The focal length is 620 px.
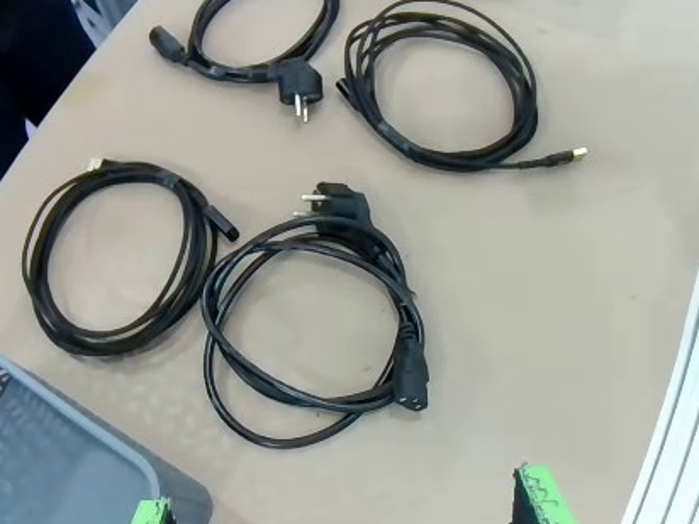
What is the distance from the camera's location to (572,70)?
1.791ft

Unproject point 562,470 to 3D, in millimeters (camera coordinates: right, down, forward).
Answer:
(150, 143, 394)

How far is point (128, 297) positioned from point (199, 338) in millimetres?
68

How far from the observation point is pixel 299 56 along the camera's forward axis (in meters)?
0.54

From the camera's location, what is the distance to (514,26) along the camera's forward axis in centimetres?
57.0

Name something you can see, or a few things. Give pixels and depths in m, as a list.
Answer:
- coils [338,202]: 0.449 m

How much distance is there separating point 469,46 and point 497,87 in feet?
0.18

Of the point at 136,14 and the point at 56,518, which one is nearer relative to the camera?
the point at 56,518

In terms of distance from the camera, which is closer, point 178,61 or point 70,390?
point 70,390

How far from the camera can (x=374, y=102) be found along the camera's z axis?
1.634 ft

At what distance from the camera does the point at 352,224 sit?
43.5 centimetres

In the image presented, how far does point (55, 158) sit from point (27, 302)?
0.453ft

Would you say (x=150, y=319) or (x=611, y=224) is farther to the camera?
(x=611, y=224)

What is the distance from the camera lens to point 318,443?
0.41m

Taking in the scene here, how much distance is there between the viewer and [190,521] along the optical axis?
0.34 meters

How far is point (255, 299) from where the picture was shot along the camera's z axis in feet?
1.47

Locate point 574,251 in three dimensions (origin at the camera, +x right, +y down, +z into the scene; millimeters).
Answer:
(177, -10, 465)

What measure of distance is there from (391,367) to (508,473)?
11.0cm
